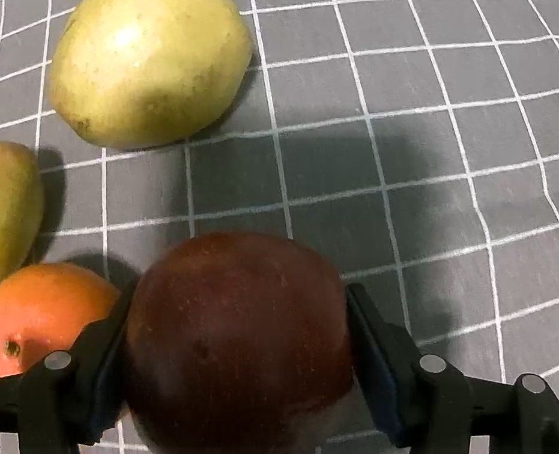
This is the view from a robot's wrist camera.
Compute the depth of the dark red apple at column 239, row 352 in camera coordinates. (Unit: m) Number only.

0.074

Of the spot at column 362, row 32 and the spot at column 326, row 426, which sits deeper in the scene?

spot at column 362, row 32

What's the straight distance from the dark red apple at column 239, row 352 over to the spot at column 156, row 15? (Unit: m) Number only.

0.101

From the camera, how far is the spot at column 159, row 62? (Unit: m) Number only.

0.104

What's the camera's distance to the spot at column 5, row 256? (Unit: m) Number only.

0.116

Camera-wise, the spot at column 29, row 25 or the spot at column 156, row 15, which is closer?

spot at column 156, row 15

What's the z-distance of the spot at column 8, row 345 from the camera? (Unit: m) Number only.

0.089

